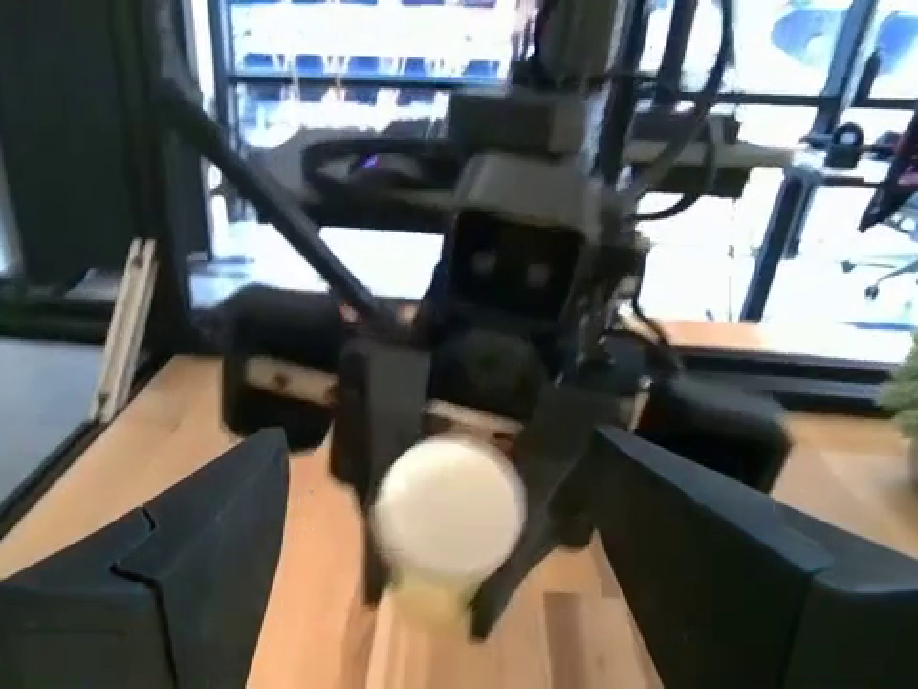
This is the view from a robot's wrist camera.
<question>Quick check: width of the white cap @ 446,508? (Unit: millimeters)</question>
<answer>27</answer>
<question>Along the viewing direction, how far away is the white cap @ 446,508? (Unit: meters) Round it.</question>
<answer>0.11</answer>
